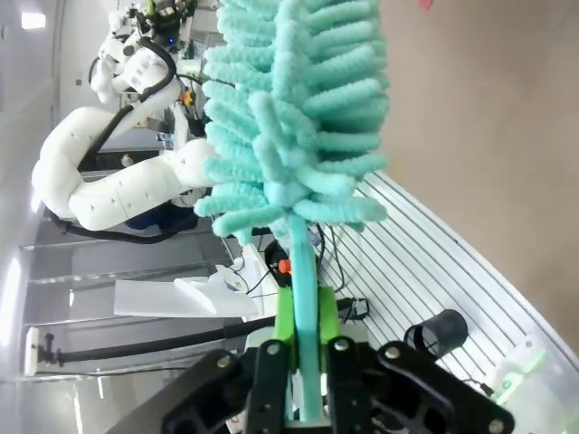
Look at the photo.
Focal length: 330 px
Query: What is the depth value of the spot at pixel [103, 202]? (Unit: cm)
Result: 61.6 centimetres
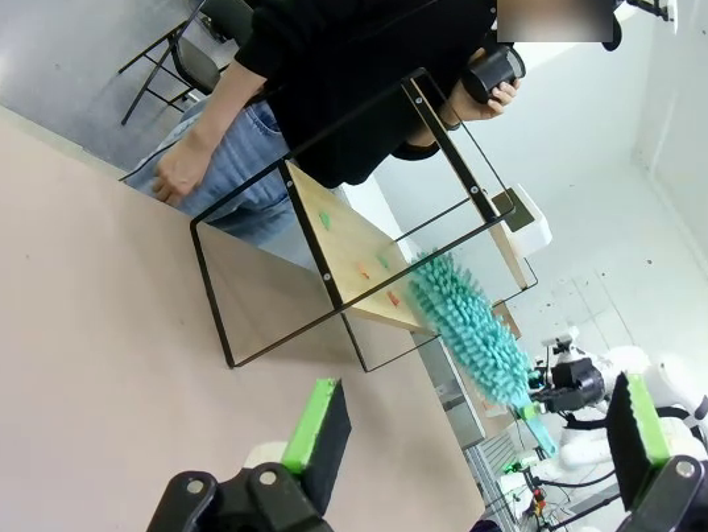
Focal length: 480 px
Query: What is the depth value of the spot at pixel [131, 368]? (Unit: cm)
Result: 48.0 centimetres
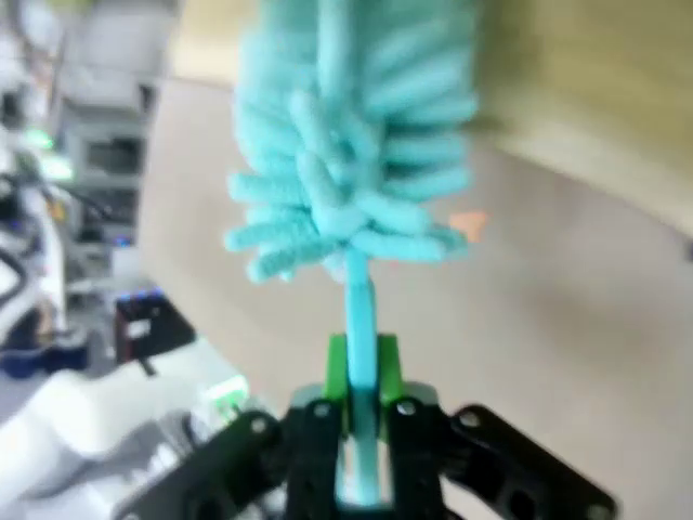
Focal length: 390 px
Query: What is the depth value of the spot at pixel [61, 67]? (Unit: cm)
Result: 137.7 centimetres
